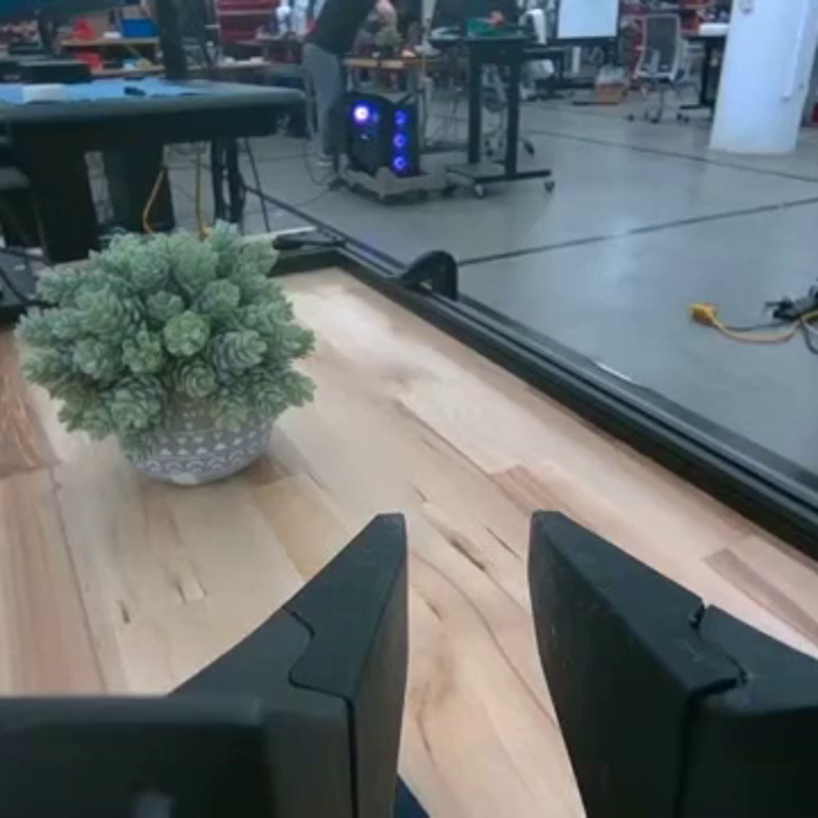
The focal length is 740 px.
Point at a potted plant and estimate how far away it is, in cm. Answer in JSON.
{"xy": [164, 339], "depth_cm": 35.3}
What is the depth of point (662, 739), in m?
0.063
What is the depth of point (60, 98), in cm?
105.3
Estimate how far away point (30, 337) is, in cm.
36.7
